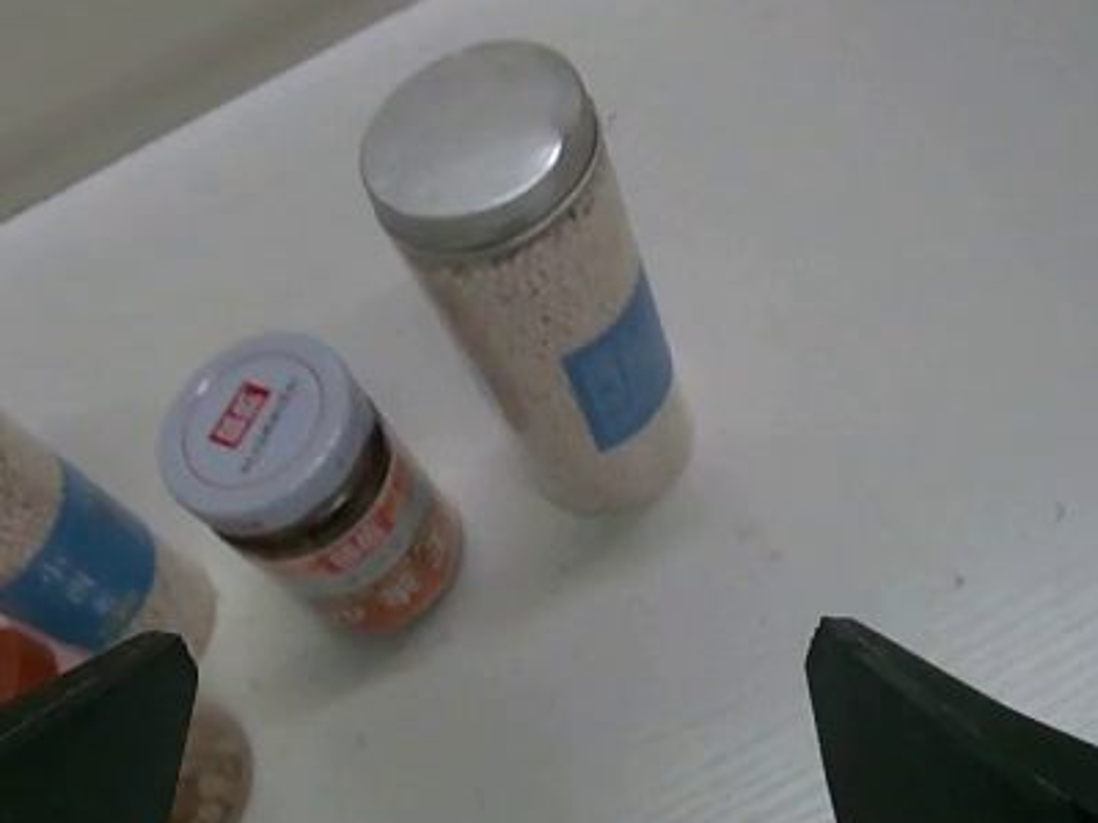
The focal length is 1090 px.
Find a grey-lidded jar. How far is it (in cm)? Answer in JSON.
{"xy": [488, 172], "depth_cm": 24.4}
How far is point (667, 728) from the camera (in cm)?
32.8
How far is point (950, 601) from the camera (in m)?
0.322
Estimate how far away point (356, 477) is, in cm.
30.1
